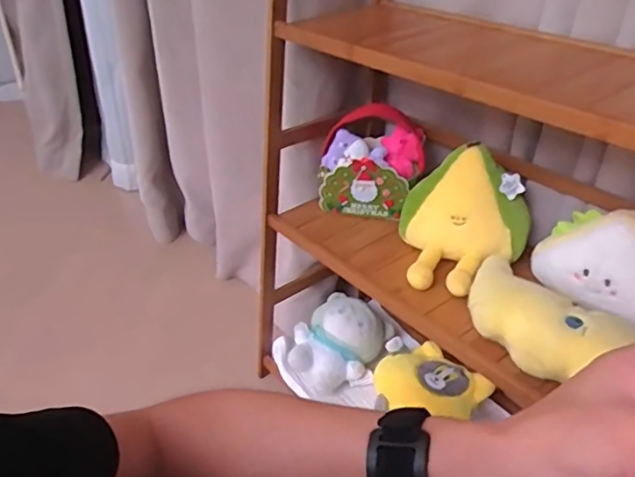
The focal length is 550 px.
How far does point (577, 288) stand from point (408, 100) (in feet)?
1.567

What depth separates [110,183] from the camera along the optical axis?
2.015 metres

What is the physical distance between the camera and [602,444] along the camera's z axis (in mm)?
261

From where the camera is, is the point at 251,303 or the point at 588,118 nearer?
the point at 588,118

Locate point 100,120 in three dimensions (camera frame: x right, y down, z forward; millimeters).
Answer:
(-872, -474, 2219)

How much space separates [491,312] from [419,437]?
1.403 ft

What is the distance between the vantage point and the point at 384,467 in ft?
1.021

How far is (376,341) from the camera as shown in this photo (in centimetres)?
112.7

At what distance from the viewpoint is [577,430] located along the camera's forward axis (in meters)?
0.267

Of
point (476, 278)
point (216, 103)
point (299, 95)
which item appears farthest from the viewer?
point (216, 103)

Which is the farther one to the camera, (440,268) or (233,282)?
(233,282)

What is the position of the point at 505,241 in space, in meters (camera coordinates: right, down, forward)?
(0.281, 0.005, 0.825)

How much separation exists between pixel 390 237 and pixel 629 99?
1.457ft

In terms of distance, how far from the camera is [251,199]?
142.4cm

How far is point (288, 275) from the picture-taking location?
1.193 m

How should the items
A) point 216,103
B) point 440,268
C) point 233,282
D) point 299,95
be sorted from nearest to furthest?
point 440,268
point 299,95
point 216,103
point 233,282

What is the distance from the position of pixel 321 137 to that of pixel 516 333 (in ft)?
1.630

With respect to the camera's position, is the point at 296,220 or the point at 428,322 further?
the point at 296,220

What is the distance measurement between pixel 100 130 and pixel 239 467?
2035 mm

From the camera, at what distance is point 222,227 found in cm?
146.4

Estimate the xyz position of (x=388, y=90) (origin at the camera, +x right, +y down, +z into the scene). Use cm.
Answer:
(13.4, -27.6, 103.2)

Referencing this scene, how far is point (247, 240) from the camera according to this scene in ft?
4.602

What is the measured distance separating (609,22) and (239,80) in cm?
84.3
